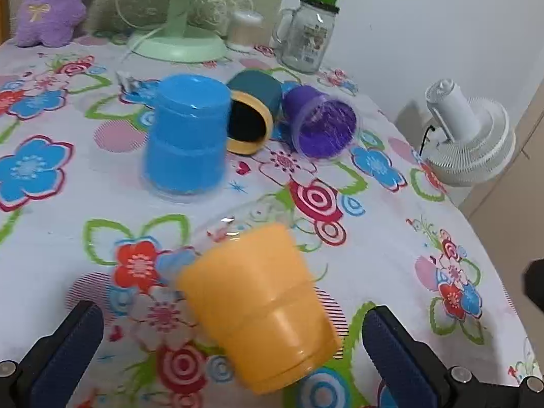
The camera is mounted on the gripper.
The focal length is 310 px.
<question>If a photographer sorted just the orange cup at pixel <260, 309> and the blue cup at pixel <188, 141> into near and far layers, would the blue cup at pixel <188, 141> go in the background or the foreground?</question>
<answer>the background</answer>
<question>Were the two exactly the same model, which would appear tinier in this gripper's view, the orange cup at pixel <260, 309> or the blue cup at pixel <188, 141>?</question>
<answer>the blue cup</answer>
